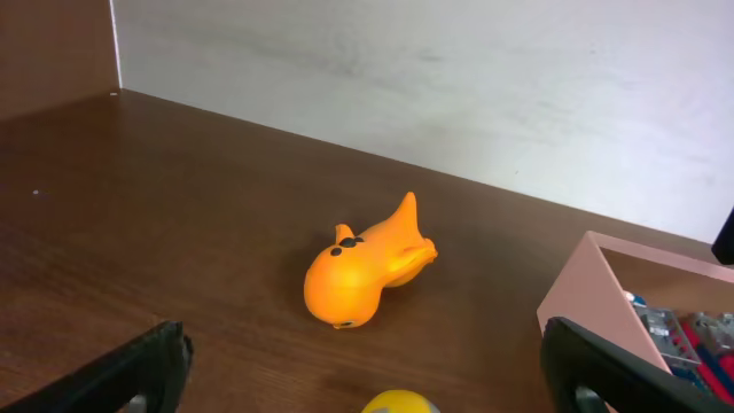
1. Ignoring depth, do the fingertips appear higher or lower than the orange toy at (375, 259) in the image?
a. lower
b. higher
a
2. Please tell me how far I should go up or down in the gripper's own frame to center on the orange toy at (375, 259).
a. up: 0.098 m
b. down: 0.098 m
b
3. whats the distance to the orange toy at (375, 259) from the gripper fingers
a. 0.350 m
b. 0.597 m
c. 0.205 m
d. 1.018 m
c
